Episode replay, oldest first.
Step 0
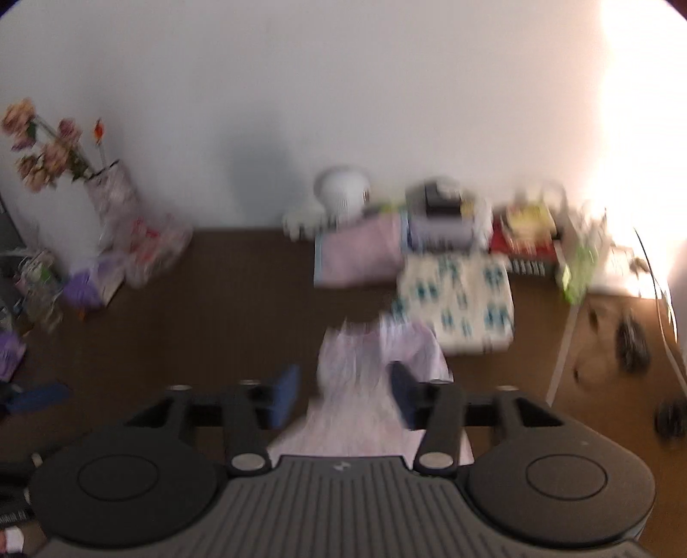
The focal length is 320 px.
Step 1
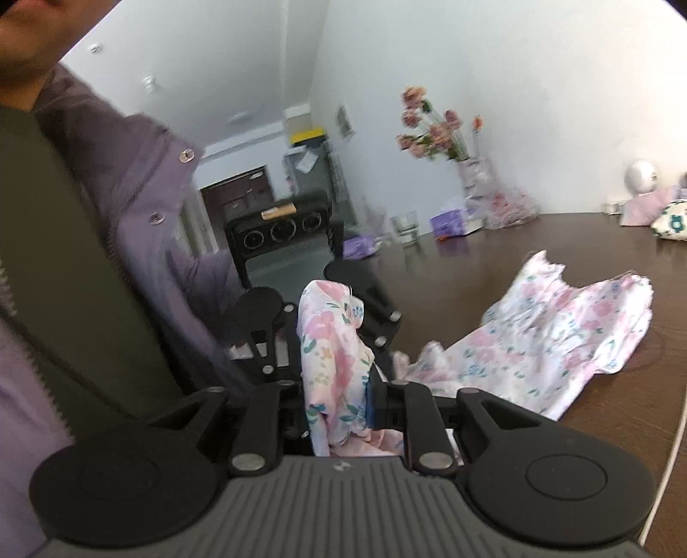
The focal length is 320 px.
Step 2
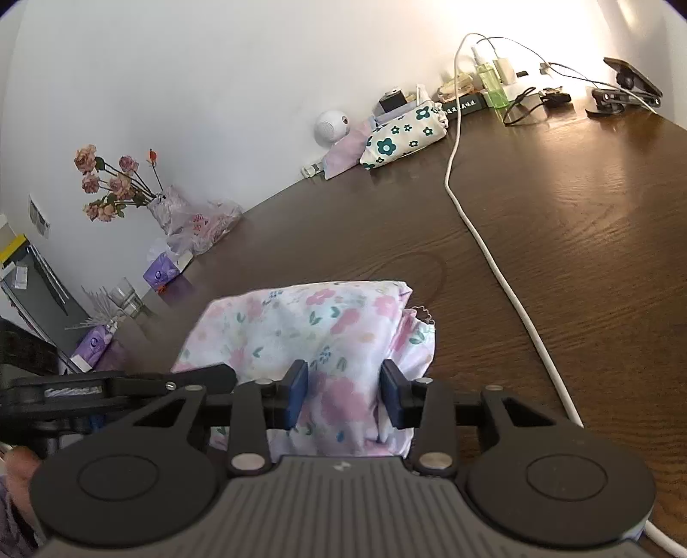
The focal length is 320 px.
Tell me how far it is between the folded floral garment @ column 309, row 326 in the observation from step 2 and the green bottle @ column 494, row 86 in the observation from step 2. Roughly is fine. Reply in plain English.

~59 cm

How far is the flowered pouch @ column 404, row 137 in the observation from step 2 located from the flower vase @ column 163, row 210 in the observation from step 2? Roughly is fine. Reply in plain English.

Just about 93 cm.

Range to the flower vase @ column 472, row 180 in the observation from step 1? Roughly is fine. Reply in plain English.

I'd estimate 114 cm.

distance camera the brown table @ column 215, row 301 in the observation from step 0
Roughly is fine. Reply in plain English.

That's 53 cm.

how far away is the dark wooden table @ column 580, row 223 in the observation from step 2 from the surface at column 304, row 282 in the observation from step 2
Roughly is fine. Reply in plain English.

Somewhere around 26 cm.

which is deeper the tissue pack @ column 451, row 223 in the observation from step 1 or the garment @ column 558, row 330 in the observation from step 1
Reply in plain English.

Looks like the tissue pack.

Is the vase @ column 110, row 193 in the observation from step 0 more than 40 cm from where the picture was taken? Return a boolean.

True

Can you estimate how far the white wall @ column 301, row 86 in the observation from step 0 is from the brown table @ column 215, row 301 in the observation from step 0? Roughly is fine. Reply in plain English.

Approximately 41 cm.

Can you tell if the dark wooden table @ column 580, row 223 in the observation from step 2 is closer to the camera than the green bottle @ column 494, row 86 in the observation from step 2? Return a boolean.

True

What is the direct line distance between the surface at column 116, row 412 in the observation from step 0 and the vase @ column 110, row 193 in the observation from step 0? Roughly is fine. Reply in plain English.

roughly 67 cm

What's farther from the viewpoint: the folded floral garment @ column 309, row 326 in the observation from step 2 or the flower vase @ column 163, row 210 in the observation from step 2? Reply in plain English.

The flower vase.

